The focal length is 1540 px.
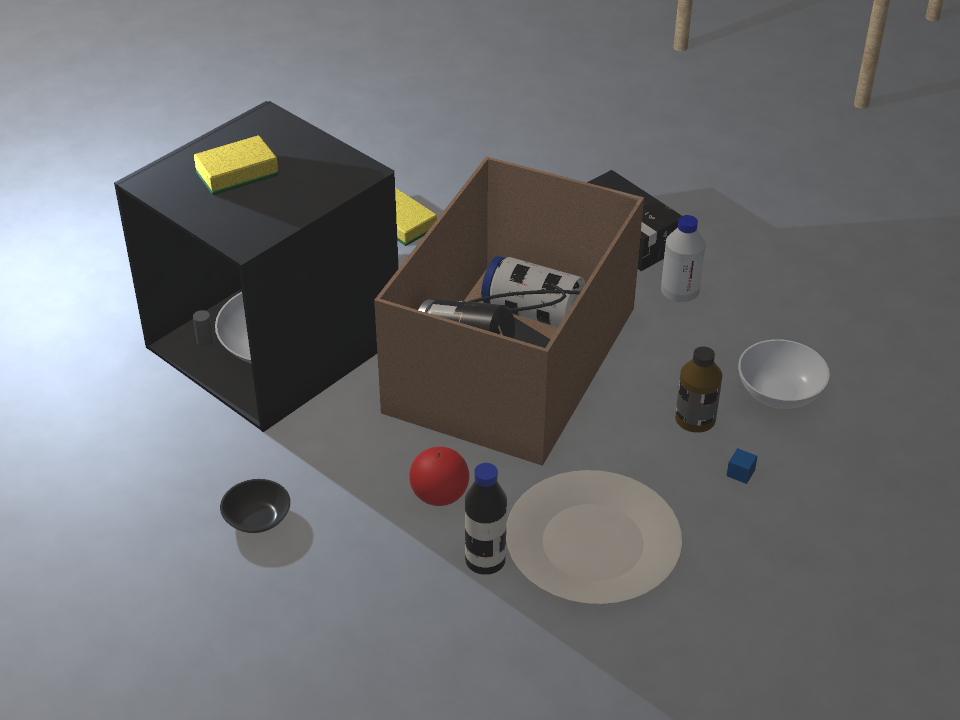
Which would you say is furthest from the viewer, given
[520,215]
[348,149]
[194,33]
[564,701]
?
[194,33]

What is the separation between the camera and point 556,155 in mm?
2783

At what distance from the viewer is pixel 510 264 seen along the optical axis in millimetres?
2411

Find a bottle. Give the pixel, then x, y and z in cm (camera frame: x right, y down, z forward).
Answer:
(683,261), at (32.0, -15.5, 242.6)

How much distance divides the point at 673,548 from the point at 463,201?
63.1cm

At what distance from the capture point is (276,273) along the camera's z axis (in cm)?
211.3

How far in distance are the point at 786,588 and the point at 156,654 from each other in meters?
0.826

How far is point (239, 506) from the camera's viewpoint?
214.5 centimetres

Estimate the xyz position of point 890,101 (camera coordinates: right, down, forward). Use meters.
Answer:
(0.775, -0.488, 2.916)

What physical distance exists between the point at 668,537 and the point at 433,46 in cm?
134.0

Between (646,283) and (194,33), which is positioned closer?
(646,283)

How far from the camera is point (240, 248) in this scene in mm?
2077

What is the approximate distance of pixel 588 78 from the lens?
2973mm

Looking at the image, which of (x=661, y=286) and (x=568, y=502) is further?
(x=661, y=286)

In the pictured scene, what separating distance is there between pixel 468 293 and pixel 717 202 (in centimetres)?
49.9

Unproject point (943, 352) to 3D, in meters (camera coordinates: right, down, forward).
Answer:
(0.719, -0.012, 2.394)

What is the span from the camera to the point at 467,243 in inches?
95.14

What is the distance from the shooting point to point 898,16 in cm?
314.9
